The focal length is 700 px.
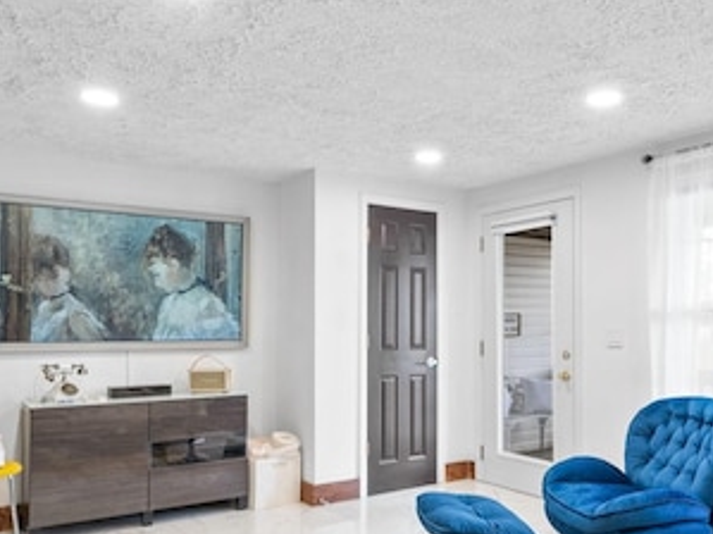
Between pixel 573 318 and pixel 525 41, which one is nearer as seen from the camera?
pixel 525 41

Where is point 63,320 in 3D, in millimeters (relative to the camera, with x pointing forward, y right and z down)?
(4727, -1835, 369)

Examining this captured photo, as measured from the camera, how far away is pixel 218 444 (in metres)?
4.80

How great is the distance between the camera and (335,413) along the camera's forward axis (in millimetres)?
4961

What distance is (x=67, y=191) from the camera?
15.9ft

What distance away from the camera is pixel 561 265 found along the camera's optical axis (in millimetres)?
4774

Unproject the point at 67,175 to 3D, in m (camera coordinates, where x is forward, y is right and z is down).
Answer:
(4.87, -1.81, -0.56)

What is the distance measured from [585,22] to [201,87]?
5.81ft

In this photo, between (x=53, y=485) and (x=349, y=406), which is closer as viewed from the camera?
(x=53, y=485)

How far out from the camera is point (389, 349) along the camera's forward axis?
5262mm

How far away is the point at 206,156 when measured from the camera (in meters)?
4.75

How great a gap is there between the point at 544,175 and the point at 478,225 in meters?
0.81

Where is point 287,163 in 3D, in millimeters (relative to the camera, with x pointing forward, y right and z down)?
(4875, -434, -671)

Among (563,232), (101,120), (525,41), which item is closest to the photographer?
(525,41)

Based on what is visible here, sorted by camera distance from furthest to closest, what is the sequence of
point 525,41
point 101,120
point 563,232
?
point 563,232, point 101,120, point 525,41

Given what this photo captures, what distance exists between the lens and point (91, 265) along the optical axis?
4.84 meters

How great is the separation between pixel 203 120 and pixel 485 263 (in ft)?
8.26

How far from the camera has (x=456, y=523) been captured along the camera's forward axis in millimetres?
2745

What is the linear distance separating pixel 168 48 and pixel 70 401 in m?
2.51

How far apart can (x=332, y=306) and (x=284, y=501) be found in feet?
4.71

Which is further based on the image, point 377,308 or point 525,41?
point 377,308

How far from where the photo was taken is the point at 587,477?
3.33 m

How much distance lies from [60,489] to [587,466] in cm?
306
